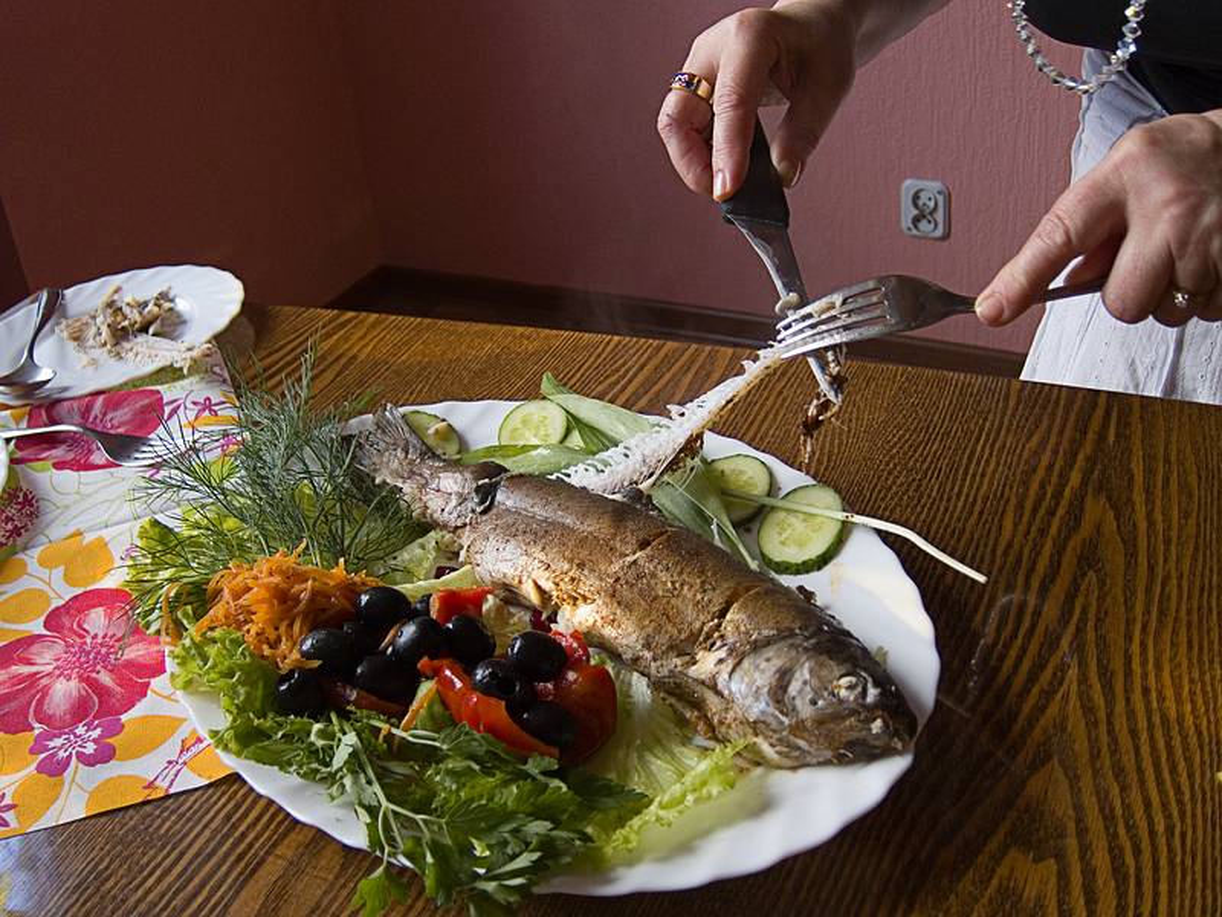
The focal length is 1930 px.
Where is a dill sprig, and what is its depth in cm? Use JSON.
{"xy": [265, 499], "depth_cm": 93.4}
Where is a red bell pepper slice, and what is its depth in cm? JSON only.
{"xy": [480, 708], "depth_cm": 78.8}
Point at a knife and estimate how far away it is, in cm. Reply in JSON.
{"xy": [775, 243], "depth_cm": 93.2}
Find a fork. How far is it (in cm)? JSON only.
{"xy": [886, 311], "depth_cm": 84.5}
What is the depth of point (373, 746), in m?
0.785
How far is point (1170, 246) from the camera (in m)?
0.846
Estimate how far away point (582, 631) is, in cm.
85.0
